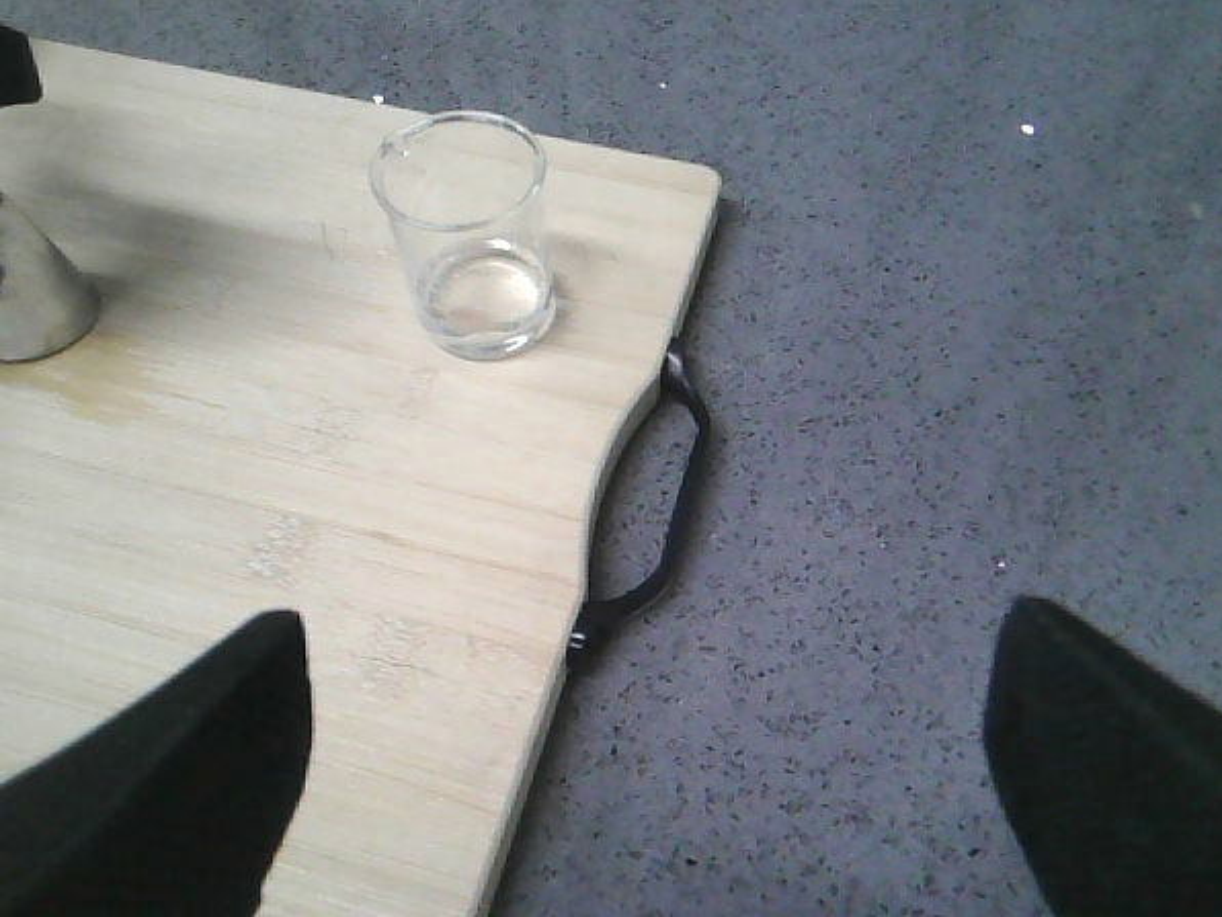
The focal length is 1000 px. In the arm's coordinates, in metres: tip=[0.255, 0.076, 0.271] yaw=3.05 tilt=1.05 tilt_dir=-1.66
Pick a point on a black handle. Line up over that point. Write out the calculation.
Black handle: pixel (679, 505)
Where the gripper would land: below the picture
Gap right in the picture ~ 0.005 m
Gap up in the picture ~ 0.113 m
Picture right, in the arm's axes = (cos(yaw), sin(yaw)) = (cos(3.05), sin(3.05)) = (-0.996, 0.091)
Picture up, in the arm's axes = (-sin(yaw), cos(yaw)) = (-0.091, -0.996)
Move = gap right * picture right + gap up * picture up = 0.005 * (-0.996, 0.091) + 0.113 * (-0.091, -0.996) = (-0.015, -0.112) m
Target = tip + move = (0.255, 0.076) + (-0.015, -0.112) = (0.240, -0.036) m
Length of the move = sqrt((-0.015)**2 + (-0.112)**2) = 0.113 m
Lined up already (within 0.02 m)? 0.113 >= 0.02, so no
